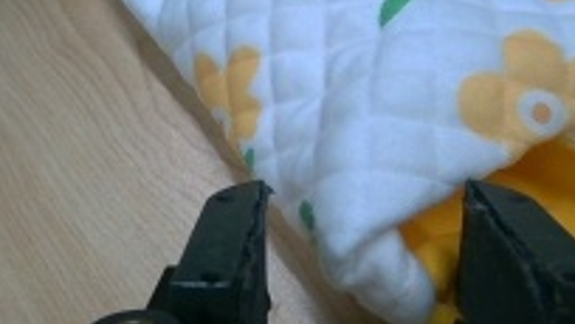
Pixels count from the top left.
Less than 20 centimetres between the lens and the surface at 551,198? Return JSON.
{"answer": true}
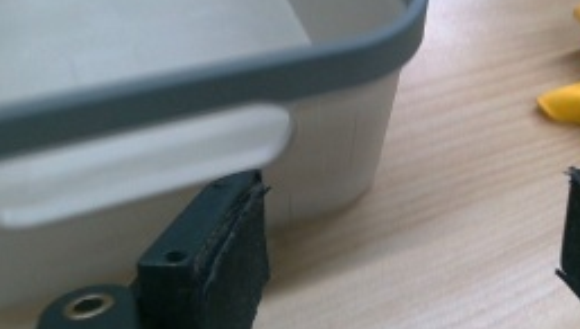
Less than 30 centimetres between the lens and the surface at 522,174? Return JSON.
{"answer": true}
